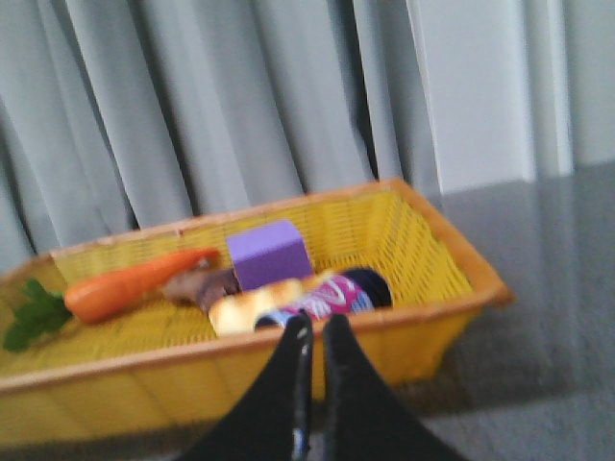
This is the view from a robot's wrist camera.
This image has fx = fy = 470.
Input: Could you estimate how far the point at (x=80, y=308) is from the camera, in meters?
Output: Approximately 0.427 meters.
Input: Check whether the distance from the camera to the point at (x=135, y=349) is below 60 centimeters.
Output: yes
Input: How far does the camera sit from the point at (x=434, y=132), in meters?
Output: Around 0.631 meters.
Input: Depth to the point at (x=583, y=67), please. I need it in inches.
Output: Around 23.6 inches.
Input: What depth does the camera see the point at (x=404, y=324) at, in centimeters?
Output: The depth is 20.8 centimeters.
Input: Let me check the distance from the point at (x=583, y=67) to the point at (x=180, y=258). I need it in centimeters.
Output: Estimated: 54.3 centimeters.
